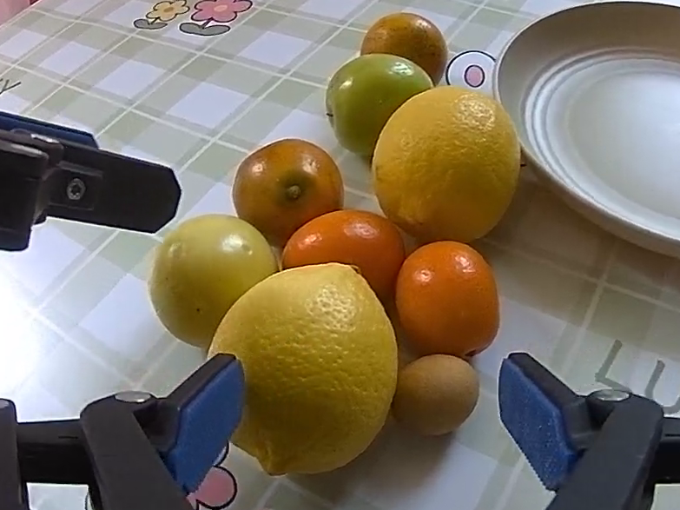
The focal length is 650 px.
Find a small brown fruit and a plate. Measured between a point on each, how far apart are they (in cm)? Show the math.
Small brown fruit: at (435, 390), depth ≈ 18.3 cm
Plate: at (676, 244), depth ≈ 21.4 cm
Offset in the image plane ≈ 10.0 cm
Depth offset = 21.4 − 18.3 = 3.1 cm
Distance = √(offset in the image plane² + depth offset²) = √(10.0² + 3.1²) = 10.5 cm
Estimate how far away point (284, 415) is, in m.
0.156
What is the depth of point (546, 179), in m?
0.242
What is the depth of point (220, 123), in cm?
31.9
